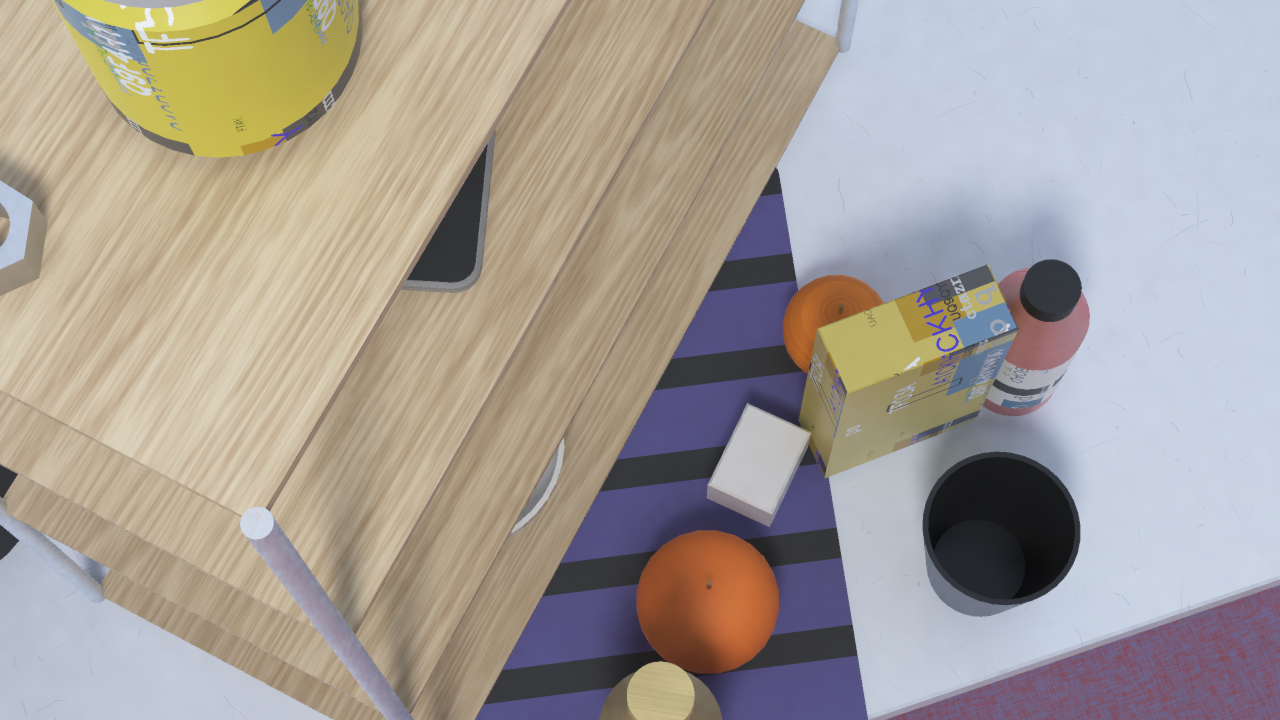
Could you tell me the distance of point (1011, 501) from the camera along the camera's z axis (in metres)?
1.178

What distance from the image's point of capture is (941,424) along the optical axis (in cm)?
120.8

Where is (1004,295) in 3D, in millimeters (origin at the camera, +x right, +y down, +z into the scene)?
(193, -34, 1141)

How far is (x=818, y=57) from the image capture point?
130.1 cm

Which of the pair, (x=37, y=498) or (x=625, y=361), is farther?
(x=625, y=361)

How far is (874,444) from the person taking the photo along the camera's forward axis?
1.191 meters

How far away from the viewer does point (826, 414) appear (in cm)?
114.1

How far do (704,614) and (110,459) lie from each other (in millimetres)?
389

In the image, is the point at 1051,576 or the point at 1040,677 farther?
the point at 1040,677

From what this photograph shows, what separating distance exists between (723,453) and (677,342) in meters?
0.083

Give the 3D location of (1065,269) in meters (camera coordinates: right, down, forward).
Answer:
(0.220, -0.047, 1.112)

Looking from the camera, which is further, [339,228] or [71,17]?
[339,228]

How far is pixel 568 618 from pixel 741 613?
0.115m

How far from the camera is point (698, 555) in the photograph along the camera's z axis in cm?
113.9

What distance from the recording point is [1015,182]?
4.199ft

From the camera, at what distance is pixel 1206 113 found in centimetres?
129.3

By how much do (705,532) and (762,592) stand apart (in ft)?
0.151

